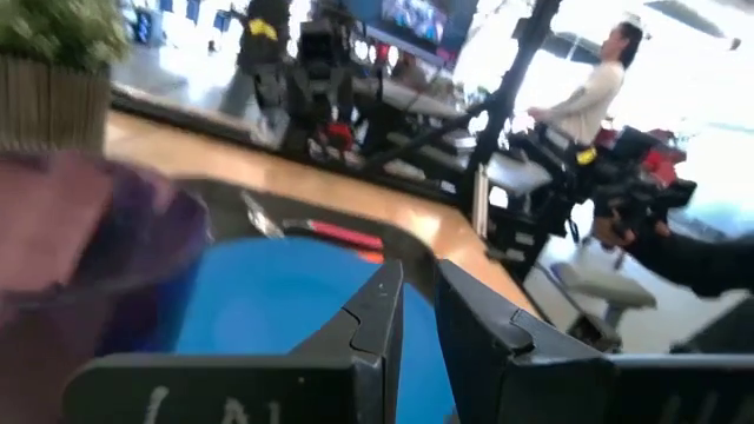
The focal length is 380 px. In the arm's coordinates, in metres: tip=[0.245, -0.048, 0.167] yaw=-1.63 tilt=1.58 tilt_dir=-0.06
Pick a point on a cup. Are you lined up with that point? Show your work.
Cup: pixel (81, 271)
Spot straight below the gripper: below the picture
Error right in the picture ≈ -0.116 m
Error up in the picture ≈ 0.035 m
Picture right, in the arm's axes = (cos(yaw), sin(yaw)) = (cos(-1.63), sin(-1.63)) = (-0.059, -0.998)
Picture up, in the arm's axes = (-sin(yaw), cos(yaw)) = (0.998, -0.059)
Move = error right · picture right + error up · picture up = -0.116 · (-0.059, -0.998) + 0.035 · (0.998, -0.059) = (0.042, 0.114) m
Target = tip + move = (0.245, -0.048) + (0.042, 0.114) = (0.287, 0.066) m
Distance to move = √(0.042² + 0.114²) = 0.121 m
Lined up (within 0.02 m)? 0.121 ≥ 0.02, so no
